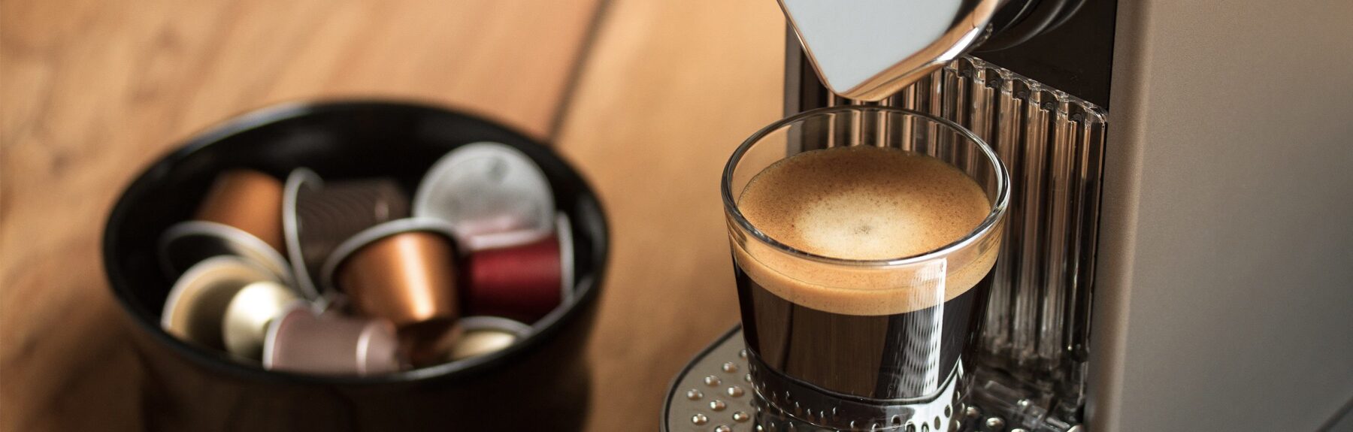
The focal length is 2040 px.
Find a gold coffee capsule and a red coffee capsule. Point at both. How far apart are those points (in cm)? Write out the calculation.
Gold coffee capsule: pixel (216, 244), depth ≈ 52.9 cm
Red coffee capsule: pixel (522, 278), depth ≈ 52.2 cm
Offset across the image ≈ 8.0 cm
Depth offset = 52.9 - 52.2 = 0.7 cm
Straight-line distance = sqrt(offset across the image^2 + depth offset^2) = sqrt(8.0^2 + 0.7^2) = 8.0 cm
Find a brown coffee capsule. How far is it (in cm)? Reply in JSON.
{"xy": [402, 281], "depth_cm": 51.1}
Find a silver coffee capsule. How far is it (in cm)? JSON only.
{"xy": [488, 195], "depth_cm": 54.0}
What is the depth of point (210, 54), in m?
0.587
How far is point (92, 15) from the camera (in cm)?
58.7
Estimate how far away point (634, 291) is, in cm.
52.8
